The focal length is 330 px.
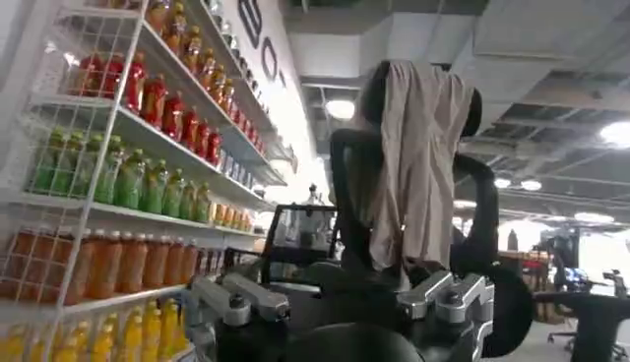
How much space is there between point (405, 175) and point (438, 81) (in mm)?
166

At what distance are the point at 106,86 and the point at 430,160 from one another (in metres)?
0.631

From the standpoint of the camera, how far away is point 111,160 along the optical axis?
2.075 ft

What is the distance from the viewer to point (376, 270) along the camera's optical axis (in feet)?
1.407

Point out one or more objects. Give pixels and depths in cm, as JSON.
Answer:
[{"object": "beige garment", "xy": [418, 167], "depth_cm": 46.6}]

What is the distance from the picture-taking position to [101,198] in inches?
24.15

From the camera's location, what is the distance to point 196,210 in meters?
1.020

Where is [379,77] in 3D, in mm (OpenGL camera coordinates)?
(94, 171, -506)

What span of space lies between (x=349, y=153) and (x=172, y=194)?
1.826ft

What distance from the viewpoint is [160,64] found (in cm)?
79.4

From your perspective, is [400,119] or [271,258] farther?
[271,258]

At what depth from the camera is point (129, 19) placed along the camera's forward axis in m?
0.634

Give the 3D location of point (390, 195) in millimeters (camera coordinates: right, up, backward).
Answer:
(97, -11, -443)

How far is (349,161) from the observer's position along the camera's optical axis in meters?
0.518

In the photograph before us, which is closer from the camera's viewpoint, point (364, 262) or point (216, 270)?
point (364, 262)

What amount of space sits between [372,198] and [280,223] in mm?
708

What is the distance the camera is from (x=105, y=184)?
619 millimetres

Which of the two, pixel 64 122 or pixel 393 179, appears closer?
pixel 393 179
